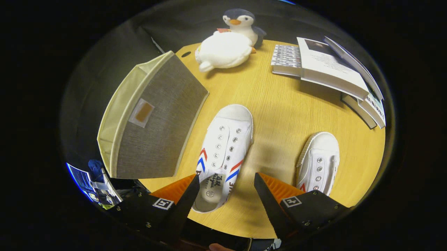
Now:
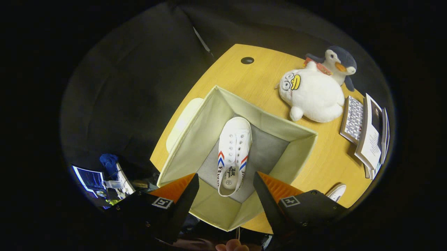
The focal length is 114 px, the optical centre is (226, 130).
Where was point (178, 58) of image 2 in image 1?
hidden
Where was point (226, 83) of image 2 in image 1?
hidden
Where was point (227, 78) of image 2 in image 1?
hidden
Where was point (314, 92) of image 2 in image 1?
[208, 46]
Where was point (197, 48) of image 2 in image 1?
hidden
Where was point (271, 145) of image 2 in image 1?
hidden
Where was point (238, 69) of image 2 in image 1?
hidden
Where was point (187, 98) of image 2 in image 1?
hidden
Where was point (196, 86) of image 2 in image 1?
hidden
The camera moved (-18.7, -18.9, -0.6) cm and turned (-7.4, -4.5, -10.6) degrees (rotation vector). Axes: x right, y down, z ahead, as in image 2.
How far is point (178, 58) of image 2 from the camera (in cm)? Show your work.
Match in image 1: hidden, so can't triangulate
Depth by eye ≈ 55.2 cm
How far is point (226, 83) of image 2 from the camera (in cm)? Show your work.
Match in image 1: hidden, so can't triangulate
Depth by eye ≈ 40.6 cm
